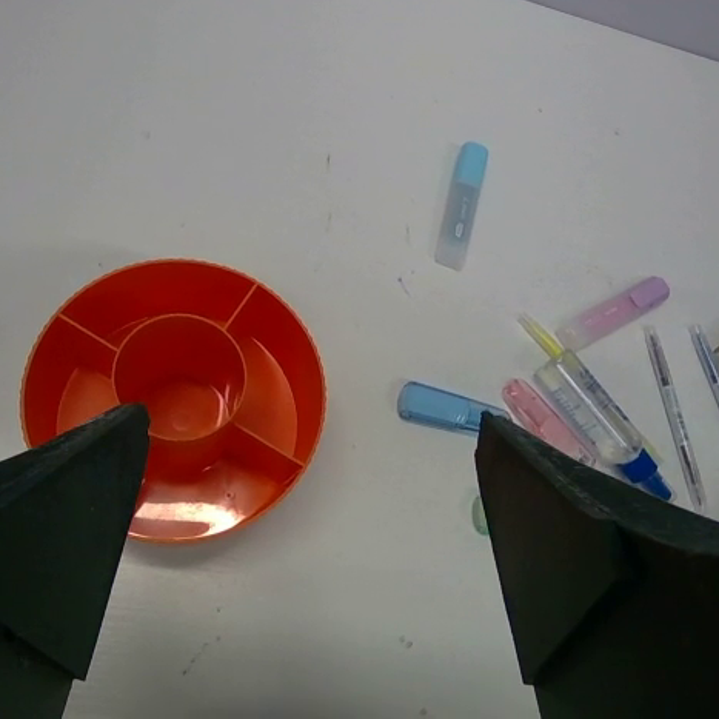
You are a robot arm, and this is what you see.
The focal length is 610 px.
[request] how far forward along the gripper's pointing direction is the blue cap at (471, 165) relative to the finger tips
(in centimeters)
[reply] Roughly 36.0 cm ahead of the tips.
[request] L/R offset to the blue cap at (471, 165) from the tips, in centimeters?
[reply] Estimate: 11.9 cm to the right.
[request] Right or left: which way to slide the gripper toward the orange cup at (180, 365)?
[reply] For the orange cup at (180, 365), it's left.
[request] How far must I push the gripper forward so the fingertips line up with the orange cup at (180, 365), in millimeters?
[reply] The orange cup at (180, 365): 133 mm.
